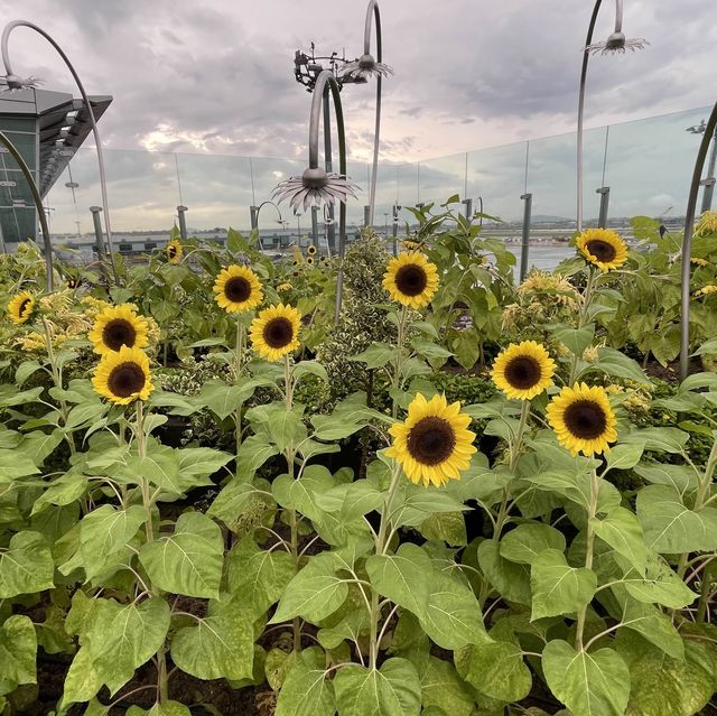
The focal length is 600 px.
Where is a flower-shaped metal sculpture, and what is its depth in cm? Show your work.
Pixel: (314, 189)
Edges: (272, 193), (355, 185)
Size in the image = √((355 − 272)² + (193 − 185)²) = 83 px
Real size ≈ 36.0 cm
Depth = focal length × real size ÷ size in the image = 600 × 36.0 ÷ 83 = 260.2 cm
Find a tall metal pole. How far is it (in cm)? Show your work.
Pixel: (689, 245)
Edges: (680, 378), (716, 104)
Size in the image = √((716 − 680)² + (378 − 104)²) = 276 px
Real size ≈ 143.0 cm
Depth = focal length × real size ÷ size in the image = 600 × 143.0 ÷ 276 = 310.9 cm
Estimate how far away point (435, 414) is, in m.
2.026
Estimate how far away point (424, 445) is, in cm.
196.9
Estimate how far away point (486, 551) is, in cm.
252.3
